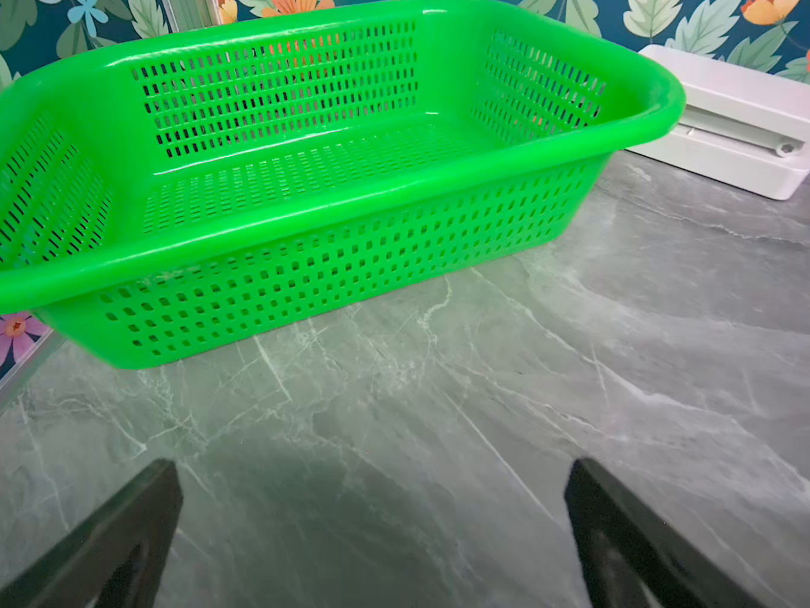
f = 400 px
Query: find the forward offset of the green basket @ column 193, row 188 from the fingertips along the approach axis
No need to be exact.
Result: 27 cm.
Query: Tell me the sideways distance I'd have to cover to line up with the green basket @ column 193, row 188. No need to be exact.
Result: Left: 16 cm.
